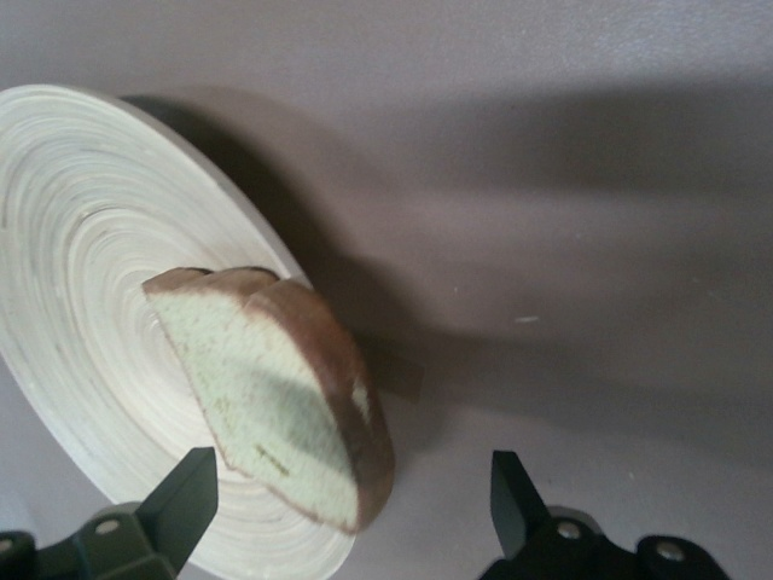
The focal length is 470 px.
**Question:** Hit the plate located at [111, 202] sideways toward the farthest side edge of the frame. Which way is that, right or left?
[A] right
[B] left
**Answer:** A

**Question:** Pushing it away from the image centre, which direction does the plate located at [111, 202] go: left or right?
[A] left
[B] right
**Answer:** A

